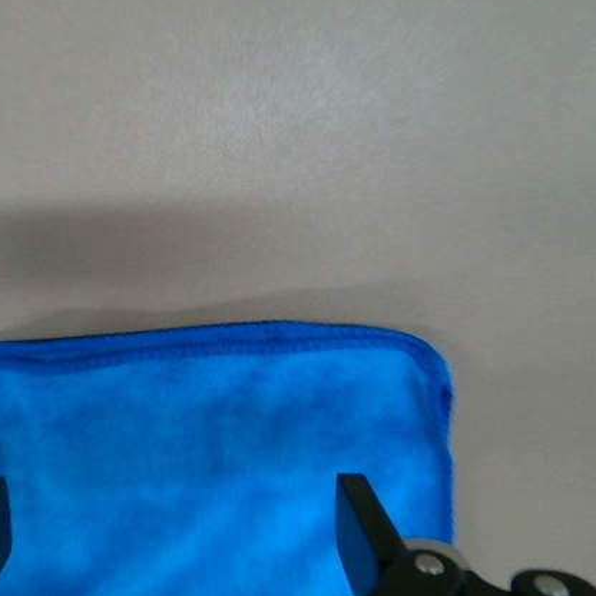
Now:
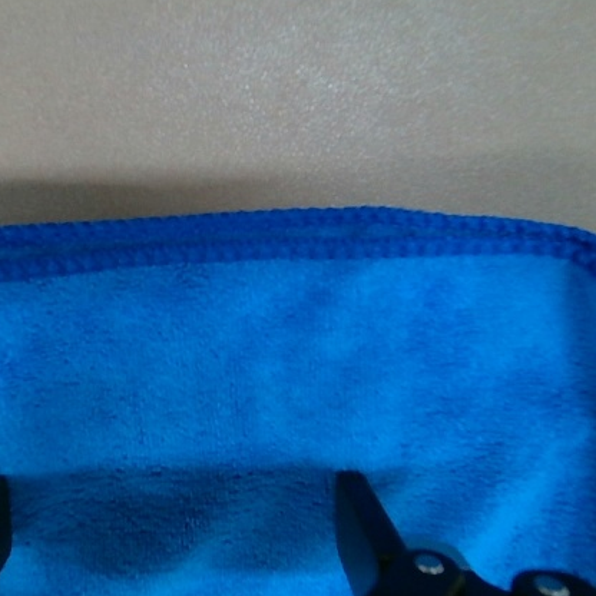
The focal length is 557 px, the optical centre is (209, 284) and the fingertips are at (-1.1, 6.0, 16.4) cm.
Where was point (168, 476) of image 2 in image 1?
[167, 489]
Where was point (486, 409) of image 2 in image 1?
[366, 442]
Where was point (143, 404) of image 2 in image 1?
[150, 445]
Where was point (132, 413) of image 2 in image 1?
[143, 451]
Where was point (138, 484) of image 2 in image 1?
[150, 490]
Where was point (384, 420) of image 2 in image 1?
[301, 450]
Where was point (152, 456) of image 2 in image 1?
[156, 477]
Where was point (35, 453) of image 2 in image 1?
[81, 478]
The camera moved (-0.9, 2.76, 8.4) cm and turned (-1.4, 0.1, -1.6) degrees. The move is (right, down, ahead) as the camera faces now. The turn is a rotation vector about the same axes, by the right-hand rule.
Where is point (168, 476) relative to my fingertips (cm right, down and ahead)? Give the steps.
Same point in image 1: (167, 489)
Lens distortion: small
With the camera's turn undone = (167, 489) rotated by (1.4, -0.1, 1.6) degrees = (161, 472)
Parallax in x = 161 - 168 = -7 px, too small to triangulate
Estimated depth ≈ 14.8 cm
Right of the camera = (x - centre x) * depth / focal length = (168 - 209) * 14.8 / 557 = -1.1 cm
Down from the camera = (y - centre y) * depth / focal length = (476 - 284) * 14.8 / 557 = 5.1 cm
From the fingertips = (right, down, depth) - fingertips = (-1.1, 5.1, 14.8) - (-1.1, 6.0, 16.4) = (0.0, -0.9, -1.6) cm
If I closed now, would that point be between the fingertips? maybe
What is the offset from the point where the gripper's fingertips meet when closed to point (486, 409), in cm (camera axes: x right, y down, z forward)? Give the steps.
Same point in image 1: (366, 442)
Lens distortion: small
With the camera's turn undone = (366, 442) rotated by (1.4, -0.1, 1.6) degrees = (360, 432)
Parallax in x = 360 - 486 = -126 px
Pixels from centre = 360 - 209 = 151 px
Depth = (focal length * move right - pixels from centre * move ahead) / parallax = (557 * (-0.9) - 151 * 8.4) / (-126) = (-501.3 - 1268.4) / (-126) = -1769.7 / (-126) = 14.0 cm
Right of the camera = (x - centre x) * depth / focal length = (486 - 209) * 14.0 / 557 = 7.0 cm
Down from the camera = (y - centre y) * depth / focal length = (409 - 284) * 14.0 / 557 = 3.1 cm
From the fingertips = (right, down, depth) - fingertips = (7.0, 3.1, 14.0) - (-1.1, 6.0, 16.4) = (8.1, -2.9, -2.4) cm
If I closed now, would that point be between the fingertips? no
